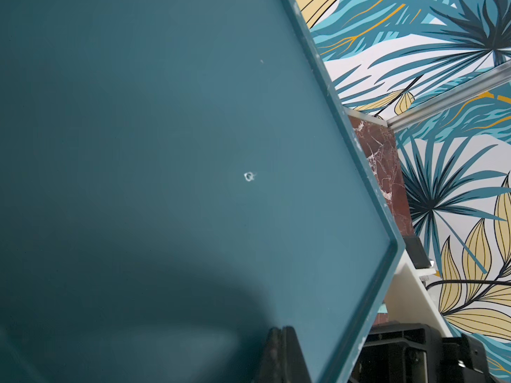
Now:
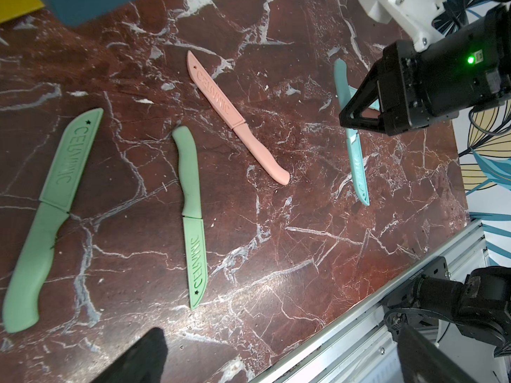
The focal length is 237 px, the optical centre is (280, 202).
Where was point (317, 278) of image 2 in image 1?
out of view
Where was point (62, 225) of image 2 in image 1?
out of view
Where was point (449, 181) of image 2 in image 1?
hidden
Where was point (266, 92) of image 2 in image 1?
hidden
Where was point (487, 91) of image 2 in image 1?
moved
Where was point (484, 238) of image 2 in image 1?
out of view
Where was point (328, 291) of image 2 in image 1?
out of view
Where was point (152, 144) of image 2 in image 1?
out of view
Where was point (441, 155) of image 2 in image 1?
hidden
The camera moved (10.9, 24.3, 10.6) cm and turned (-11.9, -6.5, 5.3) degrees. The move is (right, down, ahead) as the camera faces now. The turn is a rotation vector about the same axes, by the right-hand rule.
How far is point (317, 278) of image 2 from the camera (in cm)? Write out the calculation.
Same point in image 1: out of view, so can't triangulate
Depth: about 32.6 cm
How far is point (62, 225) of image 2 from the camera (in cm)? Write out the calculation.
Same point in image 1: out of view, so can't triangulate
Depth: about 19.3 cm
